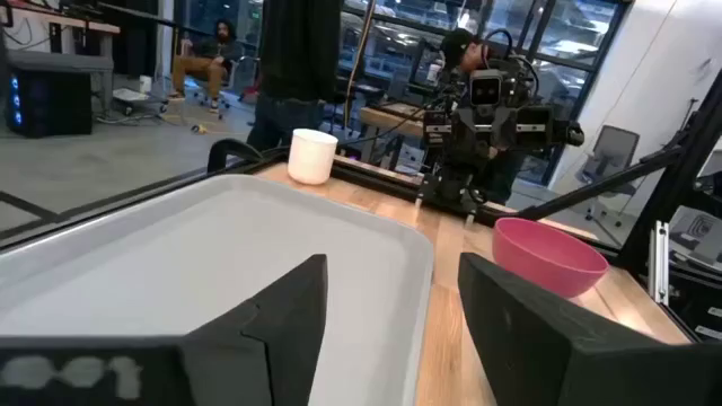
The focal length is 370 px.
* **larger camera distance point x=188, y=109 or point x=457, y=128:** point x=188, y=109
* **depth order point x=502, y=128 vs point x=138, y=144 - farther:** point x=138, y=144
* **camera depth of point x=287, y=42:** 1.24 m
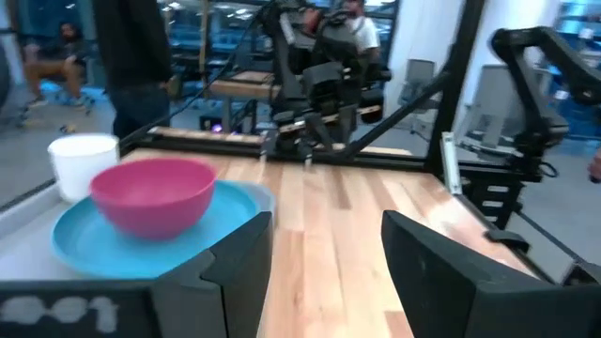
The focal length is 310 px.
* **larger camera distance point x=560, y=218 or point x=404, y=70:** point x=404, y=70
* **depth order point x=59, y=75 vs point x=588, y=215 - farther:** point x=59, y=75
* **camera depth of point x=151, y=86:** 1.22 m
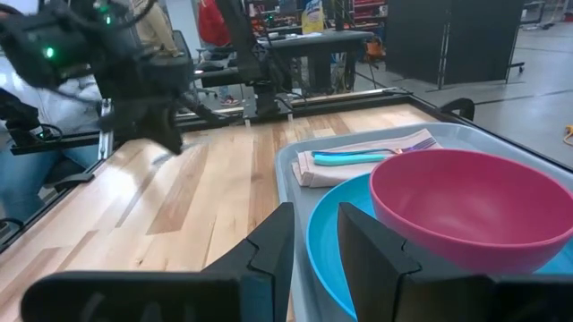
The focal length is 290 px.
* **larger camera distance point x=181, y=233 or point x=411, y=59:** point x=411, y=59
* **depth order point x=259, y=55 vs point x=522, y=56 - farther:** point x=522, y=56
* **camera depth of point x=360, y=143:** 0.53 m
